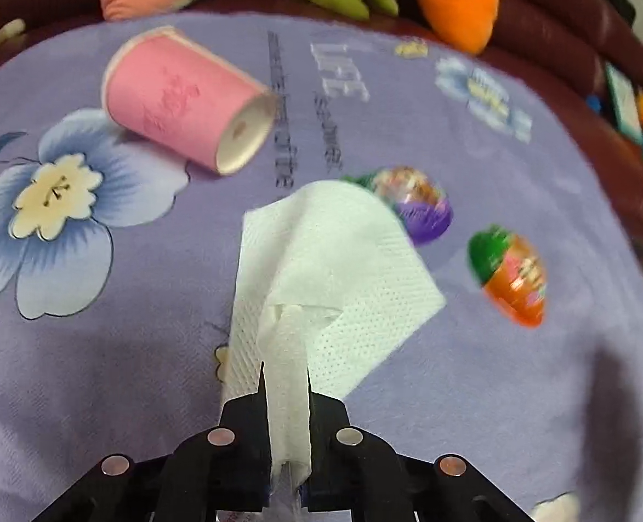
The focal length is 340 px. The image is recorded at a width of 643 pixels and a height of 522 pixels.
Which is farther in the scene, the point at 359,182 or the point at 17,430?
the point at 359,182

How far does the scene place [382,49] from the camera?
0.999 ft

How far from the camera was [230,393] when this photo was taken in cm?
12.1

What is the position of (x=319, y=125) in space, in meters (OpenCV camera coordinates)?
(0.001, -0.091, 0.214)

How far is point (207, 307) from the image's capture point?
0.456ft

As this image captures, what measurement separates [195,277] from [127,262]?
3.6cm

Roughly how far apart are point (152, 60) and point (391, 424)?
210mm

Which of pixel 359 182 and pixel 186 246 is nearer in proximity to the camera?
pixel 186 246

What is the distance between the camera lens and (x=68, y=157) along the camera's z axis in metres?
0.162

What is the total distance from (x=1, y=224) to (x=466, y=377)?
0.905ft

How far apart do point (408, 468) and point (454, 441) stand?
88mm

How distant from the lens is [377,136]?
0.221 m

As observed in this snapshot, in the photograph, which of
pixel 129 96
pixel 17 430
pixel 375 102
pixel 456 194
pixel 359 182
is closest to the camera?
pixel 17 430

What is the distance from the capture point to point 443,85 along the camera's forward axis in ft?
0.959

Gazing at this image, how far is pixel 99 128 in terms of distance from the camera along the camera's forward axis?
180mm

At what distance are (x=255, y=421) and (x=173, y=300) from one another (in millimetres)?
84

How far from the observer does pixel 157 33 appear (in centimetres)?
14.3

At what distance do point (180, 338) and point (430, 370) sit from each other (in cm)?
11.3

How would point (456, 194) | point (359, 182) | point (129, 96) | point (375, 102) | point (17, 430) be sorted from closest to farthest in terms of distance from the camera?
point (17, 430), point (129, 96), point (359, 182), point (456, 194), point (375, 102)

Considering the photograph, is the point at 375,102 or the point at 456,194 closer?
the point at 456,194

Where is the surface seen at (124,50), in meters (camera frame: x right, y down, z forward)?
(-0.101, -0.118, 0.133)

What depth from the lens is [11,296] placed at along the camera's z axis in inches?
4.60

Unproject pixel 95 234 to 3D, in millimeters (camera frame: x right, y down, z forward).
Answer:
(-114, -16, 144)
